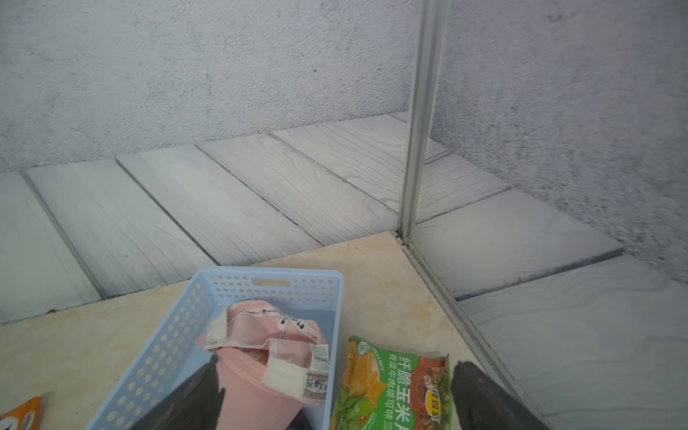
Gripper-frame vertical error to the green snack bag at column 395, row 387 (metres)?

Down by 0.194 metres

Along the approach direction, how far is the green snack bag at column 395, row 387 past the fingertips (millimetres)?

114 millimetres

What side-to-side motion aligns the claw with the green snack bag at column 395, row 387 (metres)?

Right by 0.064 metres

